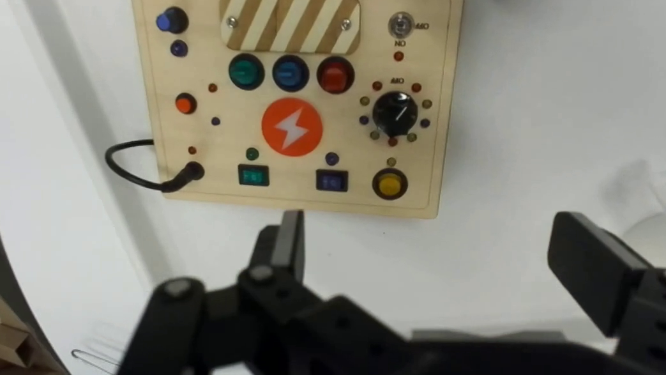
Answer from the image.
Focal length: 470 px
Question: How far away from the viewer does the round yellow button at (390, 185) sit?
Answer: 30.3 cm

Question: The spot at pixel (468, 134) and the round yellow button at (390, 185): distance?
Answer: 6.1 cm

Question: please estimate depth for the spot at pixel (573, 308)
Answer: 34.8 cm

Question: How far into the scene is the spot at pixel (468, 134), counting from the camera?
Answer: 30.5 cm

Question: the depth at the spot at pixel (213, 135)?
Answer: 31.1 cm

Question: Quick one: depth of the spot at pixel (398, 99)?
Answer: 27.6 cm

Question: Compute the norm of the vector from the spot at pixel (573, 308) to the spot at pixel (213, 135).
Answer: 28.8 cm

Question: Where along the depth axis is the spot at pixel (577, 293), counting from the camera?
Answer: 14.7 cm

